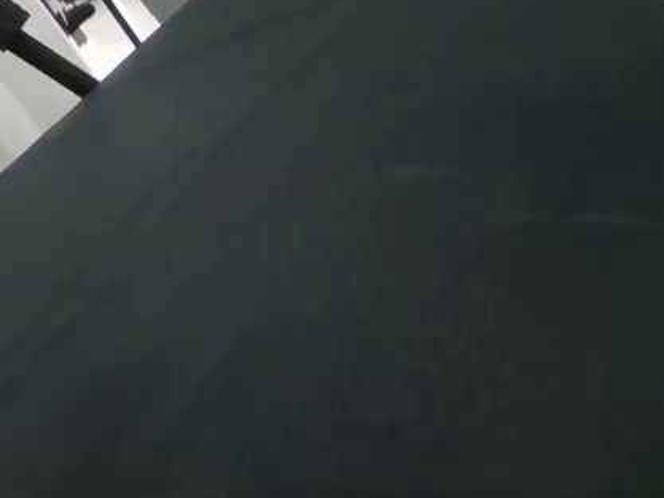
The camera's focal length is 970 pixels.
Q: Report the depth value at the surface at 593,471. (Unit: cm)
A: 19.4 cm
Q: How far does the camera sit from the surface at 424,72, in cm?
A: 40.1 cm
Q: In terms of distance from the camera, does the surface at 449,48 exceed the surface at 524,398?
A: yes
Q: When you look at this photo, can you tell me which of the two, the surface at 274,385 or the surface at 551,427, is positioned farther away from the camera that took it?
A: the surface at 274,385
Q: From the camera, how far is the surface at 319,295, in cm?
A: 30.2 cm
